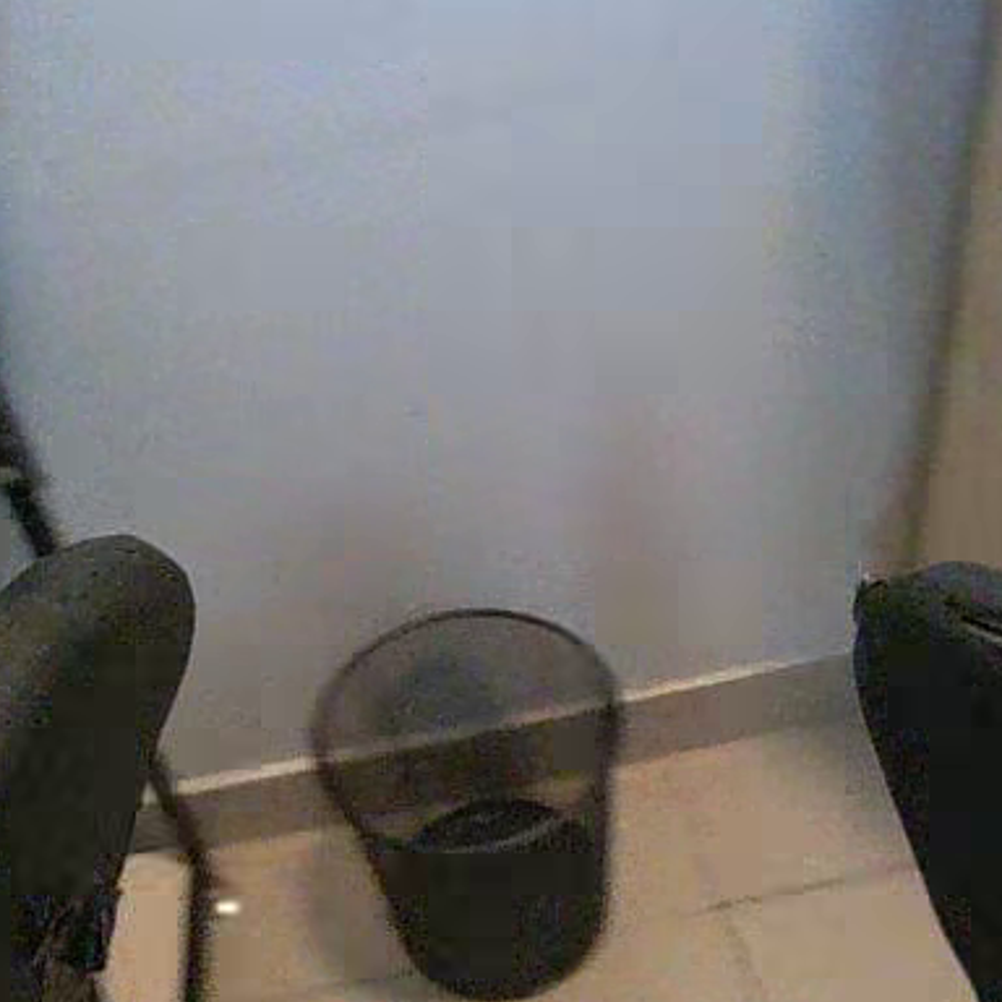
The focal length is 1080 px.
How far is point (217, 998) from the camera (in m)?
0.946
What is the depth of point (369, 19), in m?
0.675
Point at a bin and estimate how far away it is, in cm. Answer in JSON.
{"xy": [465, 791], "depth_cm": 102.5}
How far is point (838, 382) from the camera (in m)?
0.863
